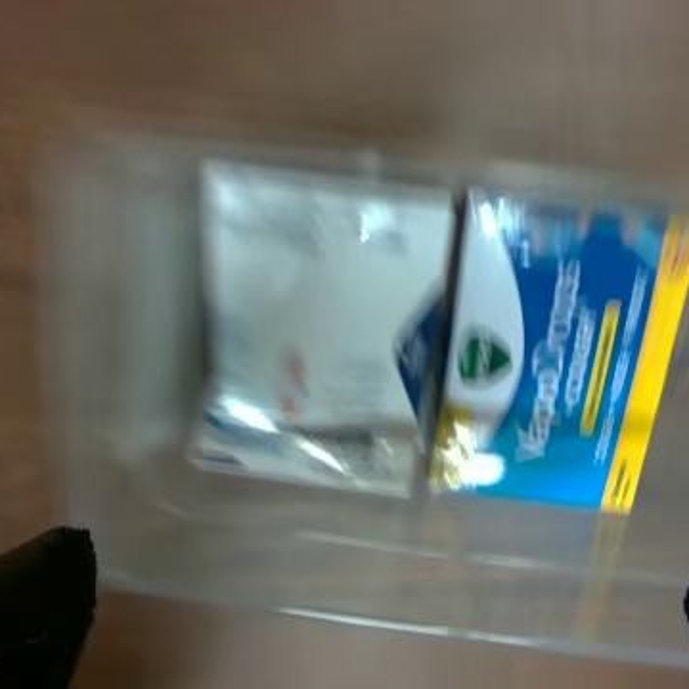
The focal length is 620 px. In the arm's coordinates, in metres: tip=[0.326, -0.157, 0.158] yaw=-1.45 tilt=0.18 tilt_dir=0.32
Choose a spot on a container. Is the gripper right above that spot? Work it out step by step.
Container: at (448, 565)
Where the gripper would land: (399, 344)
Offset right in the image ~ 0.024 m
Offset up in the image ~ -0.119 m
Image right, in the arm's axes = (cos(yaw), sin(yaw)) = (cos(-1.45), sin(-1.45)) = (0.121, -0.993)
Image up, in the arm's axes = (-sin(yaw), cos(yaw)) = (0.993, 0.121)
Move = offset right * image right + offset up * image up = 0.024 * (0.121, -0.993) + (-0.119) * (0.993, 0.121) = (-0.115, -0.038) m
Target = tip + move = (0.326, -0.157) + (-0.115, -0.038) = (0.211, -0.195) m
Distance to move = sqrt((-0.115)**2 + (-0.038)**2) = 0.121 m
Lined up (within 0.02 m)? 0.121 >= 0.02, so no
